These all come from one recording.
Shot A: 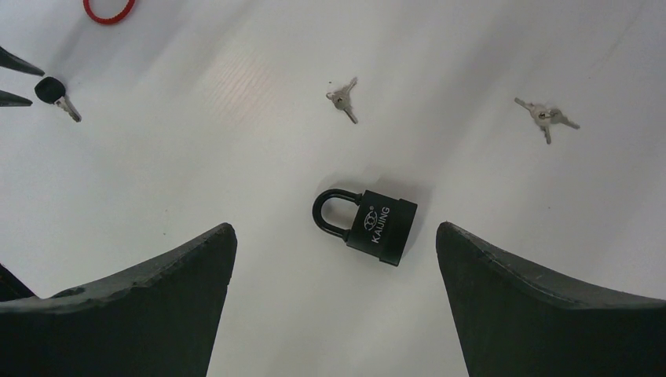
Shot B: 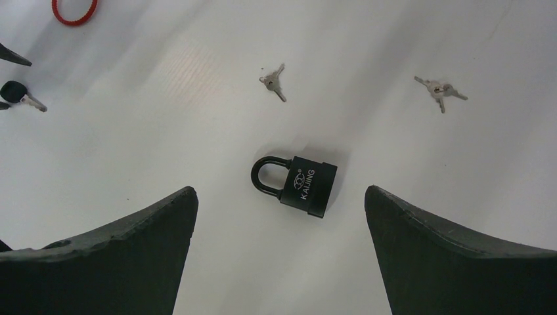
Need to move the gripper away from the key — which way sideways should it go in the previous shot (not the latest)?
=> right
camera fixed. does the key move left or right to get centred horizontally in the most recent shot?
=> right
